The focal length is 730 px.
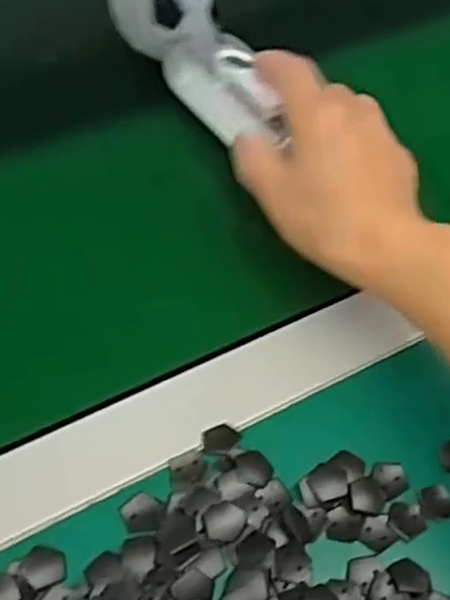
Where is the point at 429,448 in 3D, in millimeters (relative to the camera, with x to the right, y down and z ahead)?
(101, 74, 346)

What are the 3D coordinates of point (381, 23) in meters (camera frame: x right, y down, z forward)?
(0.177, -0.296, 0.871)

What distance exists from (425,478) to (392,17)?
66.3 centimetres

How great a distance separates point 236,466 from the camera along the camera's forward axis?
1.091ft

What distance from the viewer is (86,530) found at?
32.0 centimetres

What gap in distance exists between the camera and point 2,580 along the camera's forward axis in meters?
0.300

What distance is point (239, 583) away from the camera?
30.4 cm

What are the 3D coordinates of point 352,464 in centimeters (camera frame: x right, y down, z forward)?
(6.1, 7.9, 33.8)

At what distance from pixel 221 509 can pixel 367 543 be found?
0.069 metres

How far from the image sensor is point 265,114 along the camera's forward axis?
414mm

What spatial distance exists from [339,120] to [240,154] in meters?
0.053

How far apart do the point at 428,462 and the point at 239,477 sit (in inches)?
3.69

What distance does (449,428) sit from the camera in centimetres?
35.6

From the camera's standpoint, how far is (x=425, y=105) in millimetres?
617

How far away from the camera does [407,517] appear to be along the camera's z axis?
1.063 feet

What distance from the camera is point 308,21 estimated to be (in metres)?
0.887
